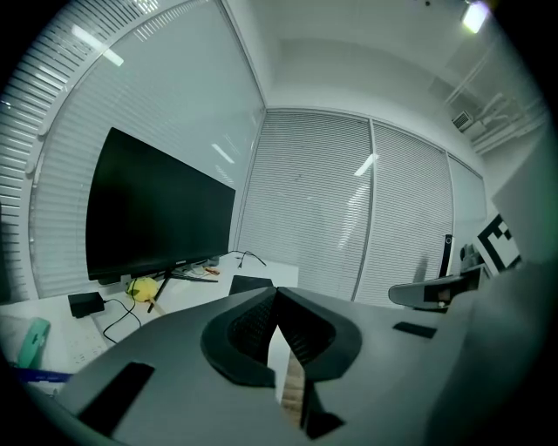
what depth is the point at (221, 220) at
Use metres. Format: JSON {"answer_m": 0.617}
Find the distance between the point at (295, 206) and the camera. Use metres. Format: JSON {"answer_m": 1.121}
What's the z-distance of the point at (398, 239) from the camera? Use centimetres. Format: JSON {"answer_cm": 93.5}
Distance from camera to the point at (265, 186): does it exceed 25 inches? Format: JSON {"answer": true}
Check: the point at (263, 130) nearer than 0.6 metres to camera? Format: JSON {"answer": false}
